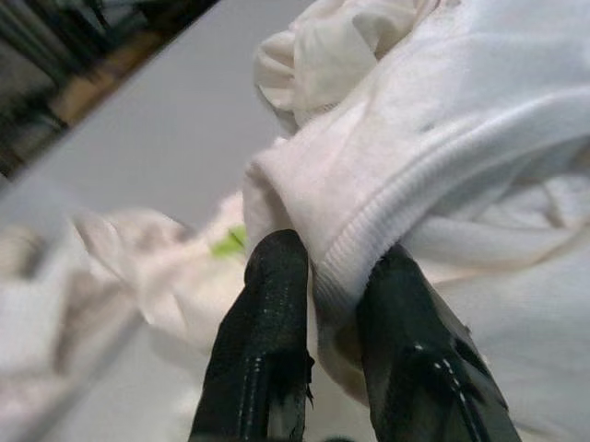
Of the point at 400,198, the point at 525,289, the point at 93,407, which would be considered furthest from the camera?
the point at 93,407

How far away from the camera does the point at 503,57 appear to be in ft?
0.30

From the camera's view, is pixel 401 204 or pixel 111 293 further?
pixel 111 293

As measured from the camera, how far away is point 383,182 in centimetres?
7.0

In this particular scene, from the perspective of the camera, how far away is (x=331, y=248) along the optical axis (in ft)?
0.23

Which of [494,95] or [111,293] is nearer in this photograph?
[494,95]

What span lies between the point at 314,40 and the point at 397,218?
0.23m

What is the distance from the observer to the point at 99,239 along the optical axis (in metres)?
0.28

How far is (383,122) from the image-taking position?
0.08 metres

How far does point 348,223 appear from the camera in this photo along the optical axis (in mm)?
68

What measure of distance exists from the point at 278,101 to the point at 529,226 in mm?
266

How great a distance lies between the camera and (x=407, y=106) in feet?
0.27

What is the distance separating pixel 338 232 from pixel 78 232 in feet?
0.94

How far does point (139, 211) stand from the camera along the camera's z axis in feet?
1.08

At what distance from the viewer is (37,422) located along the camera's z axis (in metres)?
0.24

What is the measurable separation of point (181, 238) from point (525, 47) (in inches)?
9.01

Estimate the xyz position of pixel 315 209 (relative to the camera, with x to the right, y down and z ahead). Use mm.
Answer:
(4, -3, 73)

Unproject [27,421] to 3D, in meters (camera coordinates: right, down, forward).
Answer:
(-0.175, 0.129, 0.243)

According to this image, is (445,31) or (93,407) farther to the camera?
(93,407)

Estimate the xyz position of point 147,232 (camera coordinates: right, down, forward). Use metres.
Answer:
(-0.109, 0.007, 0.272)

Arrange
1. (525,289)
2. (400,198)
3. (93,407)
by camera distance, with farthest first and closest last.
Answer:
(93,407) > (525,289) > (400,198)

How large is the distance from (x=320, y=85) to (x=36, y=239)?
32.6 cm

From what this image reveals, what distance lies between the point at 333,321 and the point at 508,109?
63 millimetres
